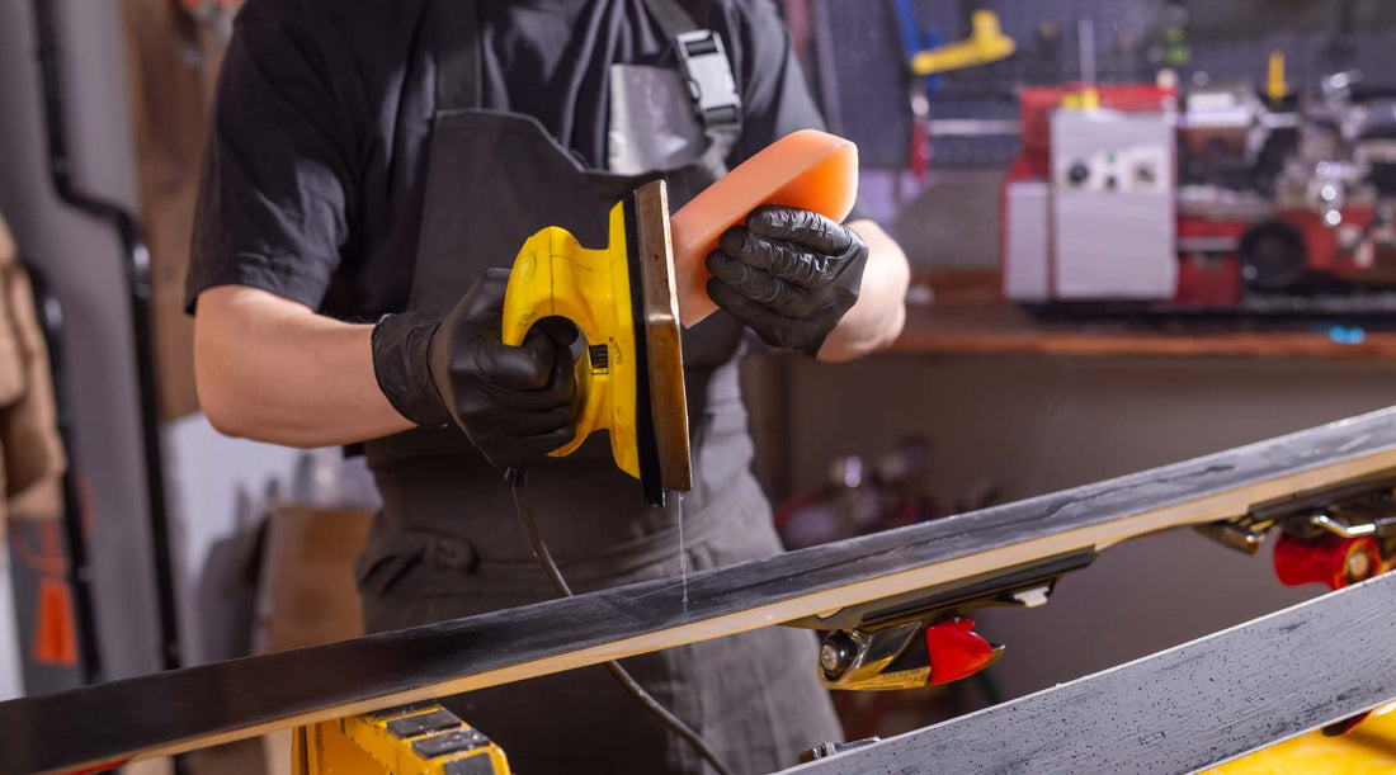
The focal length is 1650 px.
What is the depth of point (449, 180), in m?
1.224
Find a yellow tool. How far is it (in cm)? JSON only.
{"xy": [617, 334], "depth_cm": 93.7}
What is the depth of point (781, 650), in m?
1.411
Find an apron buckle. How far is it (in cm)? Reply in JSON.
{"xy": [710, 79], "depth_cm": 127.6}
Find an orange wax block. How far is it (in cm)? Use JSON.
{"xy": [755, 188], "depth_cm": 97.6}
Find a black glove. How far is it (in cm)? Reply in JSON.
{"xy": [482, 374], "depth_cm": 96.6}
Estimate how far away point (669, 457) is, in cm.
94.1
